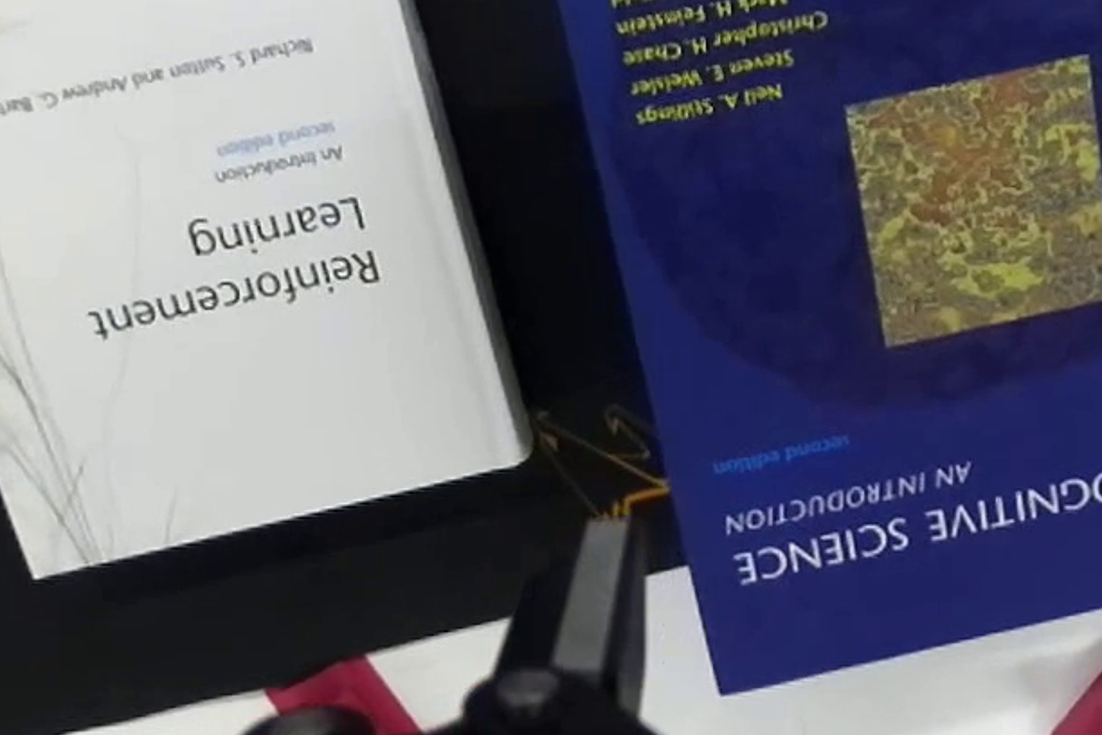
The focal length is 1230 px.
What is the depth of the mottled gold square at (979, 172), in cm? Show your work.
True size ≈ 7.5 cm
Edges: (961, 81), (1009, 321)
Size in the image = √((1009 - 961)² + (321 - 81)²) = 245 px
Distance = focal length × true size / size in the image = 1230 × 7.5 / 245 = 37.7 cm
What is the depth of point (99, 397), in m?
0.44
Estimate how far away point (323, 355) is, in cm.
44.8
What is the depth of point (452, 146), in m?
0.46
